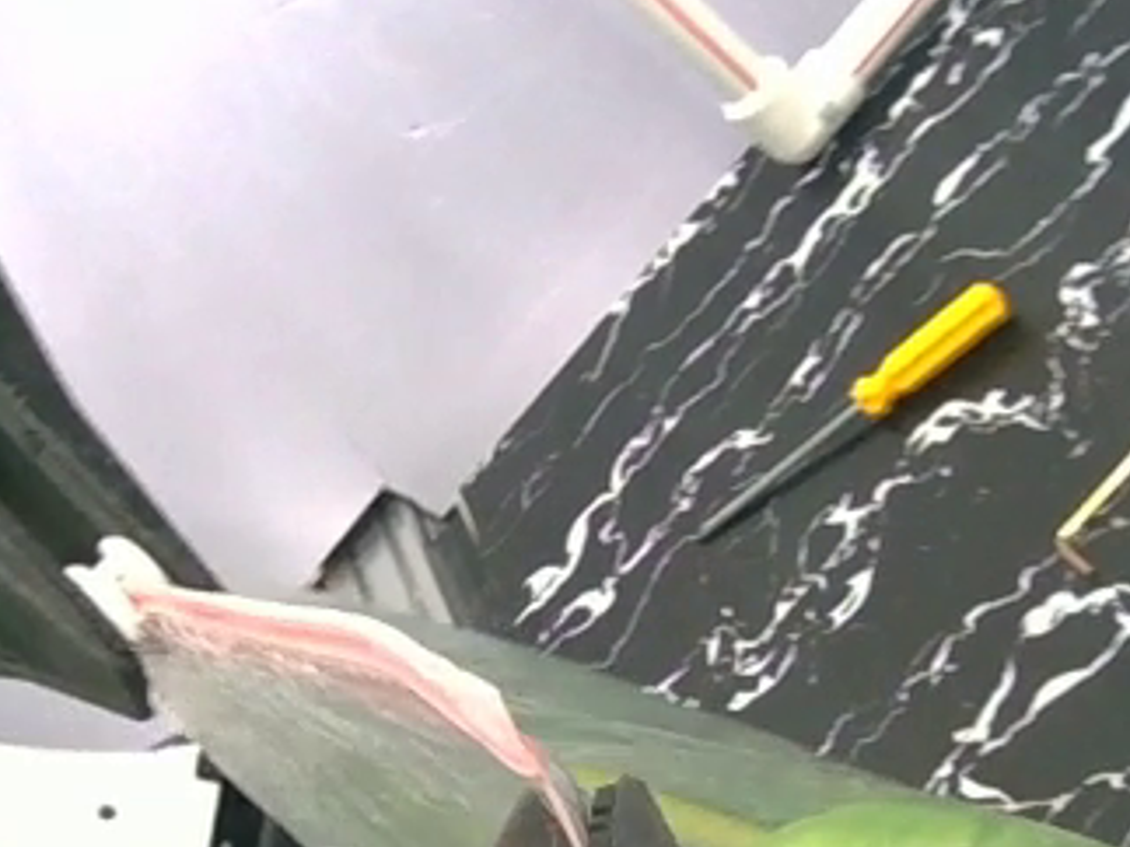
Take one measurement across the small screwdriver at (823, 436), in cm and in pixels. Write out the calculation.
True size ≈ 16.6 cm
Opposite edges: (697, 541), (1003, 290)
Apparent size = √((1003 - 697)² + (541 - 290)²) = 396 px
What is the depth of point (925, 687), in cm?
53.5
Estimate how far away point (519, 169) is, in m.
0.781
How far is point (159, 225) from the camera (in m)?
0.741
